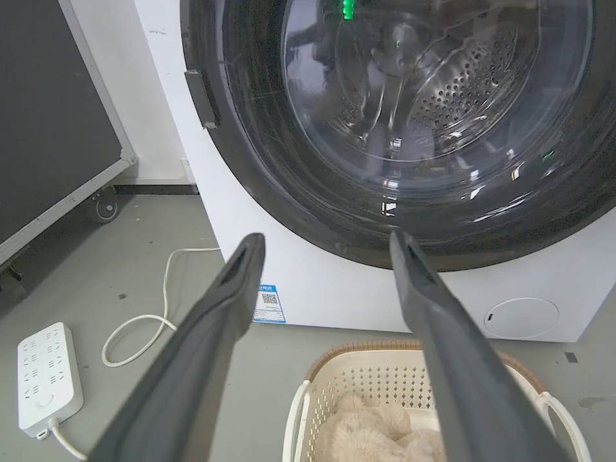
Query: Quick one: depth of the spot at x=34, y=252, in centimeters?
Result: 103.3
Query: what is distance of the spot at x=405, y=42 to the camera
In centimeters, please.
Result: 31.8
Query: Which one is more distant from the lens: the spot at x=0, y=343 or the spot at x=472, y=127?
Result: spot at x=0, y=343
